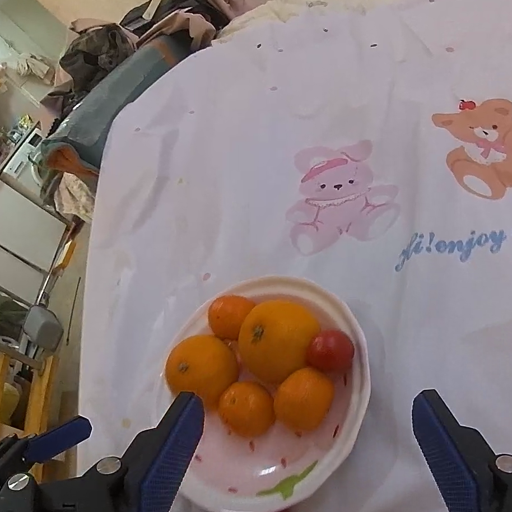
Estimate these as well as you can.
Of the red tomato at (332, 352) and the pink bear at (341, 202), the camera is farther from the pink bear.
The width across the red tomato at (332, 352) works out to 1 inch.
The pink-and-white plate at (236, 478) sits 9 inches from the camera.
